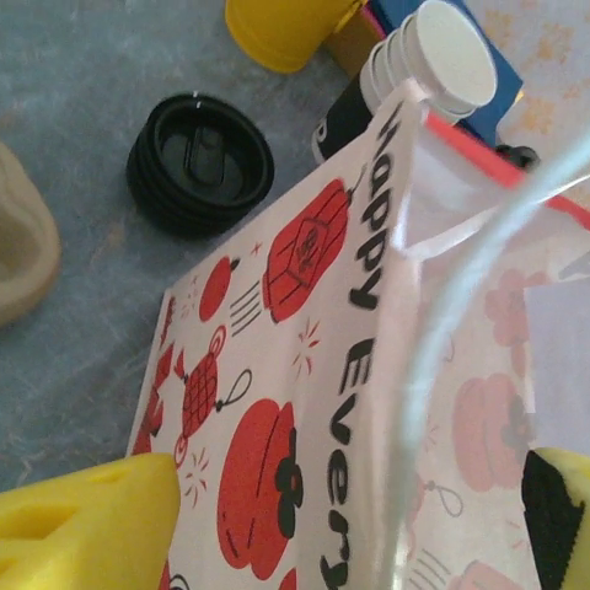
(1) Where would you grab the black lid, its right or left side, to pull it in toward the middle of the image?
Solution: right
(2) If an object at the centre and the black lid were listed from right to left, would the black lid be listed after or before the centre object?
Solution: after
